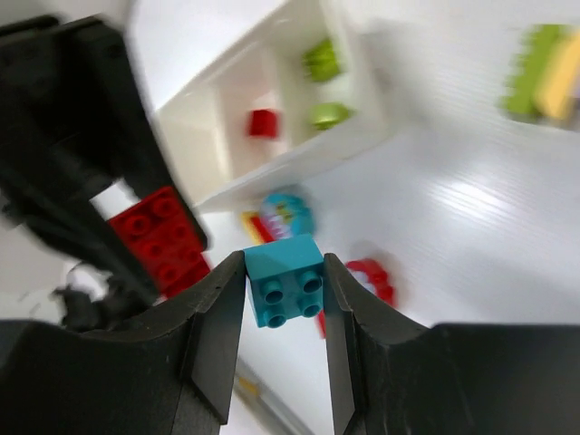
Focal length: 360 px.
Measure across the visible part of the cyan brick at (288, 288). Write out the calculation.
Real span ≈ 3.4 cm
Endpoints: (277, 241), (296, 317)
Span in pixels = √((296 - 277)² + (317 - 241)²) = 78 px
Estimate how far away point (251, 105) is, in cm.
45.5
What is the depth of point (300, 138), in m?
0.358
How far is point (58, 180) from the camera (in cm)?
15.5
